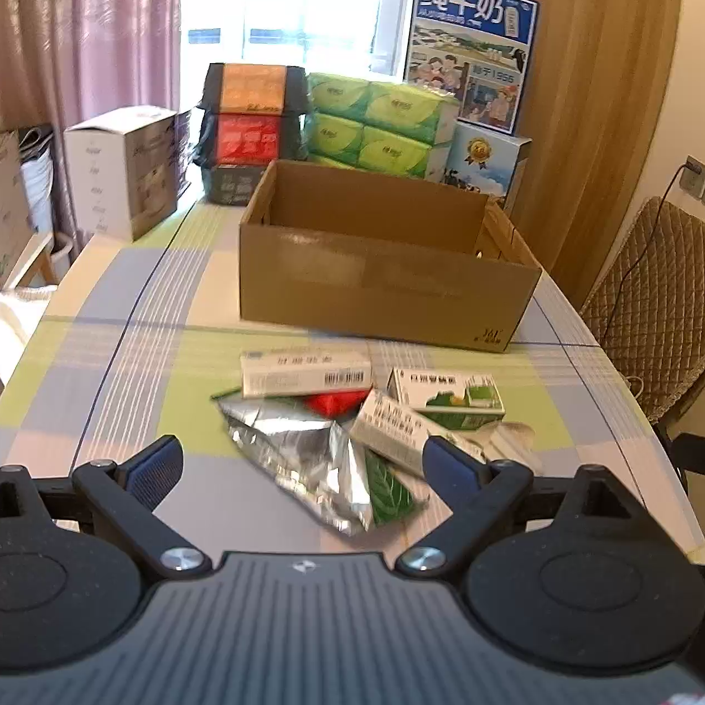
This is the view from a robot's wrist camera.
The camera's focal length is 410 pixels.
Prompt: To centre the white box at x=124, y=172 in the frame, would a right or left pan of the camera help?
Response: left

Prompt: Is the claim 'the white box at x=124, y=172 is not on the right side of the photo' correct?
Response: yes

